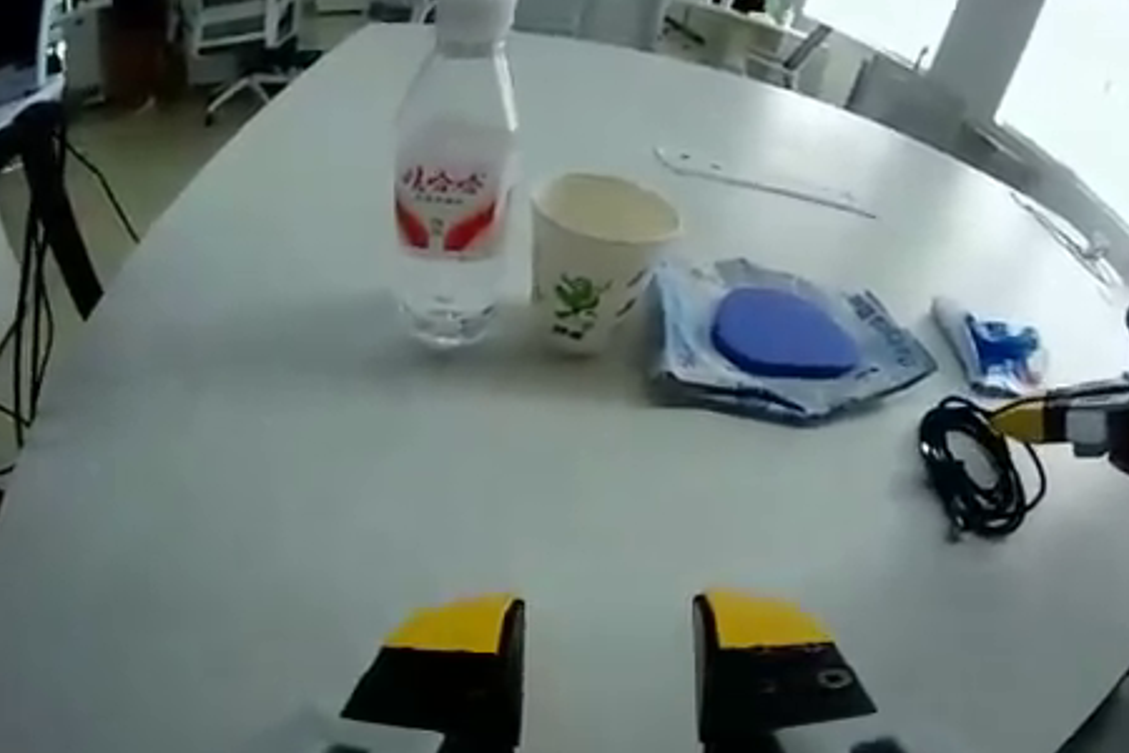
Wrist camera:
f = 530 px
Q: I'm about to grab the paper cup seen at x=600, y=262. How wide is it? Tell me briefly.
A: Approximately 6.4 cm.
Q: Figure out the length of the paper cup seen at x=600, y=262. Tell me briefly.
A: Best guess, 9.4 cm.
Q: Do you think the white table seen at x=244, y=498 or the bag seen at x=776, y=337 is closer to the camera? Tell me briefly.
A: The white table is closer to the camera.
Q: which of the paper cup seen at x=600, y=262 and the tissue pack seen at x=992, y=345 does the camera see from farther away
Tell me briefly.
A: Probably the tissue pack.
